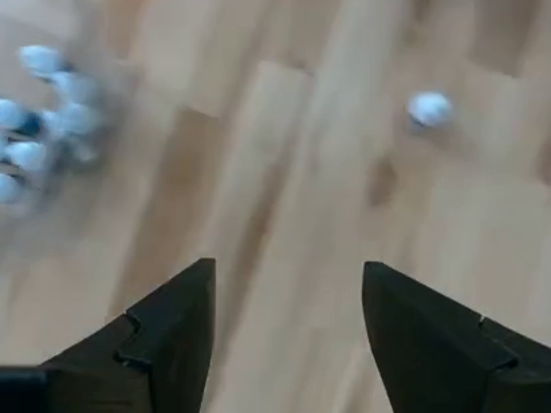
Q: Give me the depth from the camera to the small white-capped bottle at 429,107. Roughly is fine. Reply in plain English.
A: 26 cm or so.
